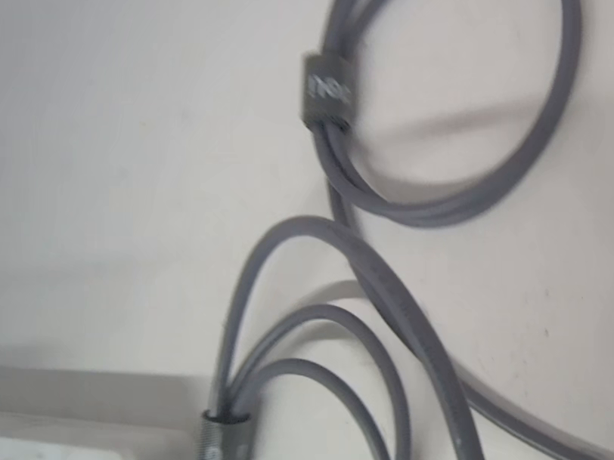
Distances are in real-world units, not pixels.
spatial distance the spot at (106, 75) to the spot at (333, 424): 19.8 cm.
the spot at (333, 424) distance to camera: 18.0 cm.
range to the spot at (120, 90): 27.9 cm.
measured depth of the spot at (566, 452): 13.0 cm.
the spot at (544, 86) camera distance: 15.7 cm.
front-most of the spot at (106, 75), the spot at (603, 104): The spot at (603, 104).
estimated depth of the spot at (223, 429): 19.0 cm.
